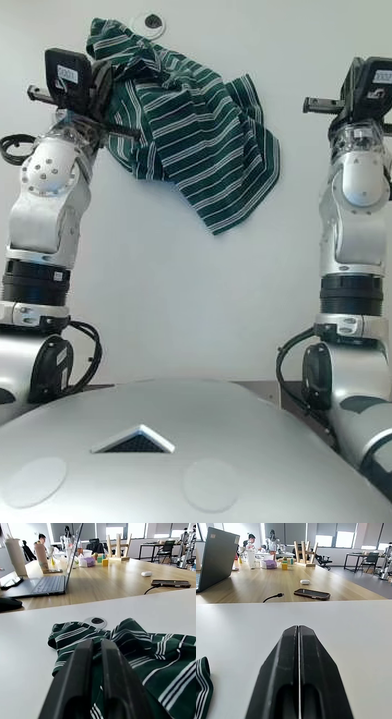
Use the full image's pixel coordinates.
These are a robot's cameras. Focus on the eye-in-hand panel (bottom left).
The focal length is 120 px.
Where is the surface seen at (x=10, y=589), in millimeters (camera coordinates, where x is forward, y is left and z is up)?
(483, 347, 123)

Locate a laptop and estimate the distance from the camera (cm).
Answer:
[54,580], 56.7 cm

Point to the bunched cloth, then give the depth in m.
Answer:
[155,649], 0.161 m

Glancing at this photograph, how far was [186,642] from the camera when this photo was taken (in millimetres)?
167

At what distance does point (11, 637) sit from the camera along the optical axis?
0.230m

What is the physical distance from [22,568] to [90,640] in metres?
0.811

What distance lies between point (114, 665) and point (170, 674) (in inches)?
3.95

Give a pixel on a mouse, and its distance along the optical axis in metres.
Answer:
(3, 604), 0.336 metres

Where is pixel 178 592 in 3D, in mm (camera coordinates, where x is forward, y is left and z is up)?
(425, -264, 93)

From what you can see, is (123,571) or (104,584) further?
(123,571)

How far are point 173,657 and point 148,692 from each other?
0.054m

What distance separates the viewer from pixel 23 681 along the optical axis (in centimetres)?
15.8

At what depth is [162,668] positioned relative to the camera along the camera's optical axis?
14.1cm

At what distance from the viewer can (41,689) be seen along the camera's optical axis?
0.149 meters

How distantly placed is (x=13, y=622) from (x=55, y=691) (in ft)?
0.922

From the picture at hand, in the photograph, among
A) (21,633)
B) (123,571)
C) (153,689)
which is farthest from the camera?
(123,571)

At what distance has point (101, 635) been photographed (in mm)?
179

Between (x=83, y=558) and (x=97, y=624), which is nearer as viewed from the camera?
(x=97, y=624)

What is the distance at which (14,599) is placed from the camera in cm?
35.7

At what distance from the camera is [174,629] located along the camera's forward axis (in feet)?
0.842
